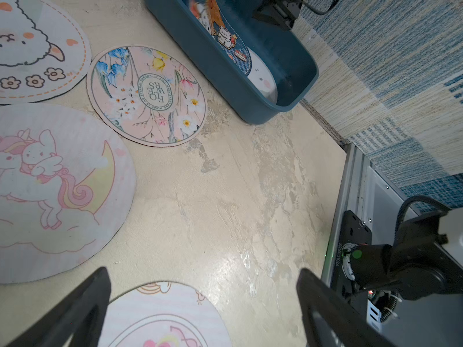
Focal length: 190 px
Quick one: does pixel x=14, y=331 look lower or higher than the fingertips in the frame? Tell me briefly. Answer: Pixel x=14, y=331 is lower in the frame.
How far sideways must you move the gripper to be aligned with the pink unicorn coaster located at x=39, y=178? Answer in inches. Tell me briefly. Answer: Estimate: 6.8in left.
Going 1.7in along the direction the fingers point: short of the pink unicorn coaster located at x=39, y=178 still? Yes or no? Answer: yes
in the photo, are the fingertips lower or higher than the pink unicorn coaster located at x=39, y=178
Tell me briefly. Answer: The fingertips are lower in the photo.
